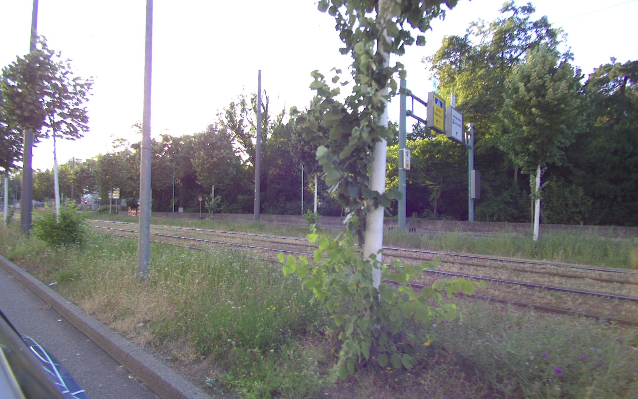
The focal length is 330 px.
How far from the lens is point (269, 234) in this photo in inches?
658

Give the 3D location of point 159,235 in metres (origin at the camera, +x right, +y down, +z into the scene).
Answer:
(-7.22, 1.68, 15.54)

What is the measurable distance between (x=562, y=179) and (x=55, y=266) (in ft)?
96.5

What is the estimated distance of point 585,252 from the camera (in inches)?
356

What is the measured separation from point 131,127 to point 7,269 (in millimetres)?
69280

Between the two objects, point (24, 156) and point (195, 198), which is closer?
point (24, 156)

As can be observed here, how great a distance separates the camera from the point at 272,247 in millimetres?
11203

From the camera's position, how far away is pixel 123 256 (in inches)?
319

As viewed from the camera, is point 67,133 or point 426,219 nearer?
point 67,133

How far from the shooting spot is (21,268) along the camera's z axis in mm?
7384

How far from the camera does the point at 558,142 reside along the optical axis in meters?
11.3

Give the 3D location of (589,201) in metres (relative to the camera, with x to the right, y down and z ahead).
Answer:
(16.37, 0.20, 19.72)

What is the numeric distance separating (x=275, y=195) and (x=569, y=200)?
85.8ft

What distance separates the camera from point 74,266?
21.0 ft

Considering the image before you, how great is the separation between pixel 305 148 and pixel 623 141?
19.2m

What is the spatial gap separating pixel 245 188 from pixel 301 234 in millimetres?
28690

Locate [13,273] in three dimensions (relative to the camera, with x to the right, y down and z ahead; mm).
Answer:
(-6274, 1524, 6926)

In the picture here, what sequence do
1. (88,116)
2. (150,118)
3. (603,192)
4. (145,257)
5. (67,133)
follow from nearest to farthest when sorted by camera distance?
(150,118)
(145,257)
(67,133)
(88,116)
(603,192)

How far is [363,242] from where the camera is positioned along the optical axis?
1300 cm

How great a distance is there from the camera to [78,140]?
9.49 meters

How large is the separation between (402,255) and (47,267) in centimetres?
877

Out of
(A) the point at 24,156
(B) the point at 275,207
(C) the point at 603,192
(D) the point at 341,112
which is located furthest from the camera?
(B) the point at 275,207

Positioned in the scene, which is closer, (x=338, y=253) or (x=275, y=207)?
(x=338, y=253)
